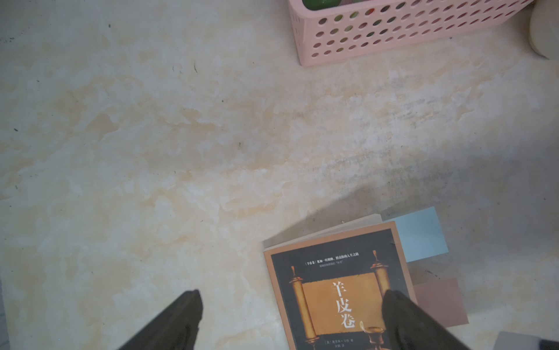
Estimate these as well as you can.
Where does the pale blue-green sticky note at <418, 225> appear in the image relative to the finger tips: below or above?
Above
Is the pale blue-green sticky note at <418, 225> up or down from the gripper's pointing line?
Down
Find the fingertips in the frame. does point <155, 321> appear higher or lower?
Lower
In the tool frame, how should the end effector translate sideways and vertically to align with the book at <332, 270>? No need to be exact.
Right 5 centimetres, down 8 centimetres
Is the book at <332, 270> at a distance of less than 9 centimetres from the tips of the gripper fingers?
No
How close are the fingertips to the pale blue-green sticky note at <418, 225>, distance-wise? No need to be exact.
About 20 centimetres
